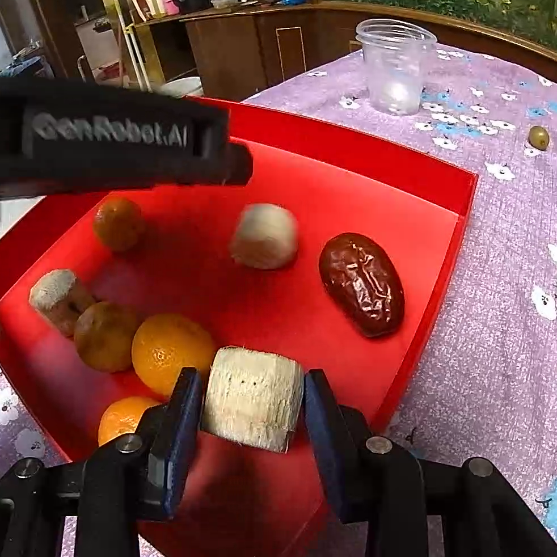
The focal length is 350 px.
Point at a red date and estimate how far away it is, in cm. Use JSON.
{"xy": [362, 283], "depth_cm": 14.5}
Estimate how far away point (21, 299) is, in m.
0.20
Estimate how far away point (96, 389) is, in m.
0.16
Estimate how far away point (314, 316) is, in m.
0.16
